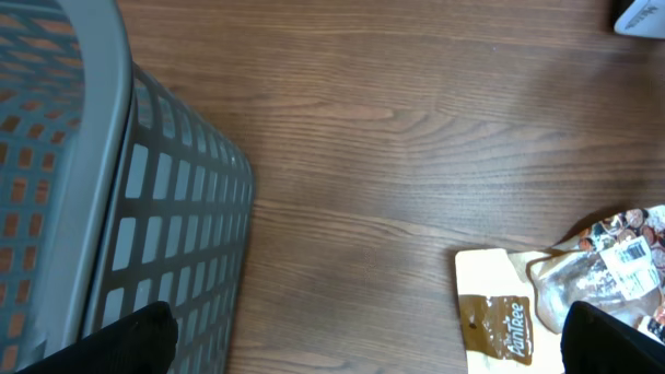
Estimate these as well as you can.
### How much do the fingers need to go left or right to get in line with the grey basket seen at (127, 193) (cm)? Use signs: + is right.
-10.5

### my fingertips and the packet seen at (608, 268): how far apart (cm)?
34.2

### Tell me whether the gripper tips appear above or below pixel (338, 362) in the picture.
above

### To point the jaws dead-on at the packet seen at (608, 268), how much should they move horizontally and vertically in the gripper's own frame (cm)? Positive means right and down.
24.4, 13.4

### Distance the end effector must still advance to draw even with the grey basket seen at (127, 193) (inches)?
3.1

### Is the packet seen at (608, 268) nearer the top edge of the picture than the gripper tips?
yes

